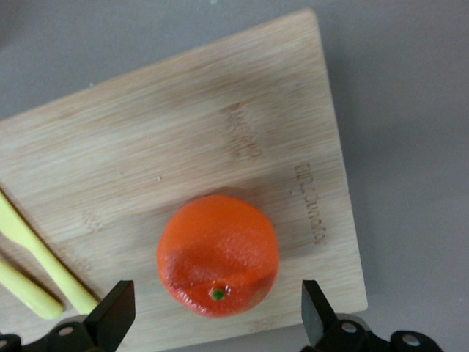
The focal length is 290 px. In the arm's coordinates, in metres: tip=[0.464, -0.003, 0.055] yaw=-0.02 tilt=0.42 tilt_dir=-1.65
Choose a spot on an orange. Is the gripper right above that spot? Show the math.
Orange: at (218, 254)
Where the gripper would land: (218, 286)
Gap right in the picture ≈ 0.000 m
Gap up in the picture ≈ 0.025 m
Picture right, in the arm's axes = (cos(yaw), sin(yaw)) = (cos(-0.02), sin(-0.02)) = (1.000, -0.020)
Picture up, in the arm's axes = (-sin(yaw), cos(yaw)) = (0.020, 1.000)
Move = gap right × picture right + gap up × picture up = 0.000 × (1.000, -0.020) + 0.025 × (0.020, 1.000) = (0.001, 0.025) m
Goal = tip + move = (0.464, -0.003) + (0.001, 0.025) = (0.465, 0.022) m
Length of the move = √(0.001² + 0.025²) = 0.025 m
Lined up (within 0.02 m)? 0.025 ≥ 0.02, so no
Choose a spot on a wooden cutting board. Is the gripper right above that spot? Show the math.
Wooden cutting board: at (182, 132)
Where the gripper would land: (218, 286)
Gap right in the picture ≈ -0.023 m
Gap up in the picture ≈ 0.076 m
Picture right, in the arm's axes = (cos(yaw), sin(yaw)) = (cos(-0.02), sin(-0.02)) = (1.000, -0.020)
Picture up, in the arm's axes = (-sin(yaw), cos(yaw)) = (0.020, 1.000)
Move = gap right × picture right + gap up × picture up = -0.023 × (1.000, -0.020) + 0.076 × (0.020, 1.000) = (-0.021, 0.076) m
Goal = tip + move = (0.464, -0.003) + (-0.021, 0.076) = (0.443, 0.073) m
Length of the move = √((-0.021)² + 0.076²) = 0.079 m
Lined up (within 0.02 m)? 0.079 ≥ 0.02, so no
